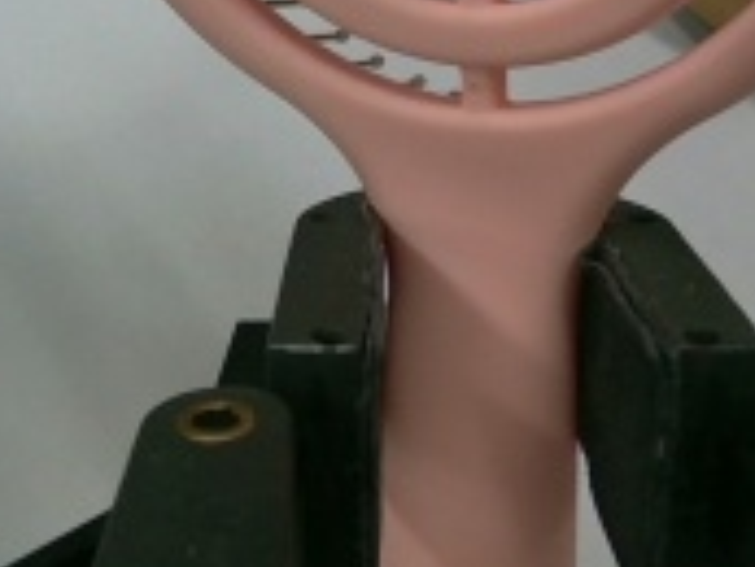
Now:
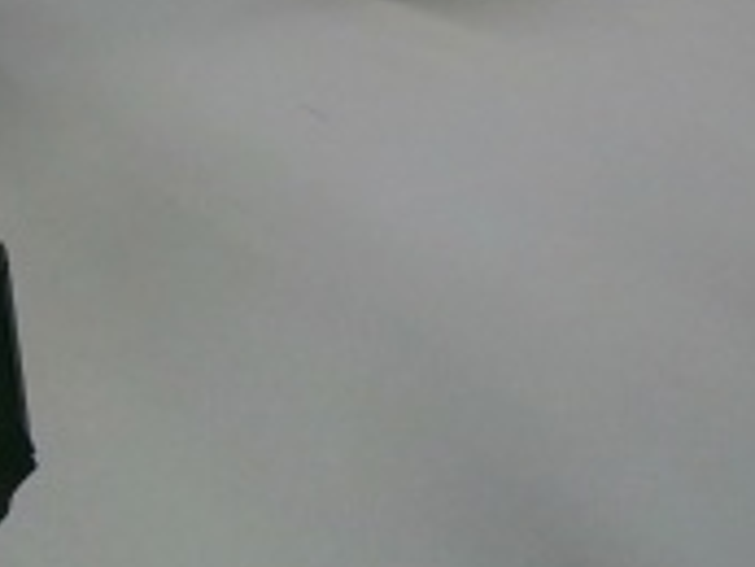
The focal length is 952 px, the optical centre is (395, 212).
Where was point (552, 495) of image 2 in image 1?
out of view
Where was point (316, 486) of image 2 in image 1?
out of view
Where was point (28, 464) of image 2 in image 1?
on the gripper
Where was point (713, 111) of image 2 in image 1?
out of view
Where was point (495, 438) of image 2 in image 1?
out of view
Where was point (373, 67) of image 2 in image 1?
out of view
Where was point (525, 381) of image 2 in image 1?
out of view
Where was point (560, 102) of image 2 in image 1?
out of view
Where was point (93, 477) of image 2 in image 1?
out of view
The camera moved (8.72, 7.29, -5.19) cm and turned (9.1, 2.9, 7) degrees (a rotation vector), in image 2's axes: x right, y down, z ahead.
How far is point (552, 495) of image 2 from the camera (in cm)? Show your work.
Match in image 1: out of view, so can't triangulate
Estimated depth: about 16.9 cm
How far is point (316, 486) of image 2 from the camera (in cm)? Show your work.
Match in image 1: out of view, so can't triangulate
Estimated depth: about 17.9 cm
